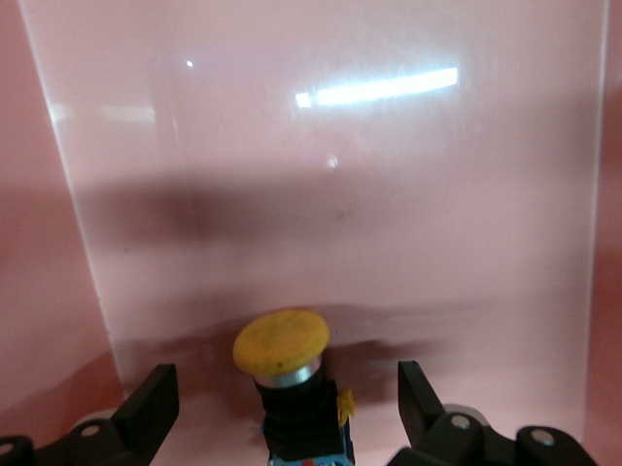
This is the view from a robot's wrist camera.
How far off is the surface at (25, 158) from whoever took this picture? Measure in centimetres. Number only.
14.2
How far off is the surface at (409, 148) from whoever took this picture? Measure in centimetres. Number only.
15.0
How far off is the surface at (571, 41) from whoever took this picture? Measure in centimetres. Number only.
14.0
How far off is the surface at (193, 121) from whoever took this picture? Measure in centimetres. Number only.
14.9
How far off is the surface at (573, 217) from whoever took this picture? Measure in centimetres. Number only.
15.4
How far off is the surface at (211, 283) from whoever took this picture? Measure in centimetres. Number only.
16.5
